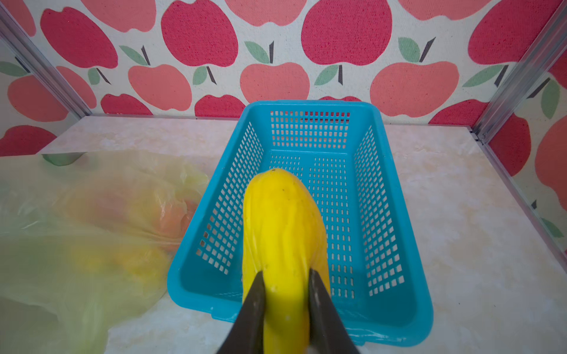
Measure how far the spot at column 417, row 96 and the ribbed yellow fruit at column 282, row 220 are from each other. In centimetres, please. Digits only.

53.6

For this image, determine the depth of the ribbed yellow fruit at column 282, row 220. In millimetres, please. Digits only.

87

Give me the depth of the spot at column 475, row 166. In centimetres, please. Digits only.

40.8

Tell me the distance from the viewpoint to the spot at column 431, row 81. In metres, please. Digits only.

0.447

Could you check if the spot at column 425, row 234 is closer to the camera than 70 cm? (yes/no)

yes

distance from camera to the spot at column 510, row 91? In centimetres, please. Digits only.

41.5

